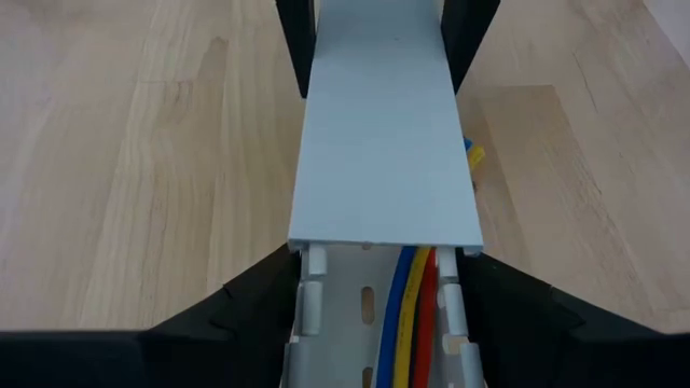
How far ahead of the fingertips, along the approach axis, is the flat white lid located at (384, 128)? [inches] 0.2 inches
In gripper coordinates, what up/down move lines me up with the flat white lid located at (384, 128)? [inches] up 1.6 inches
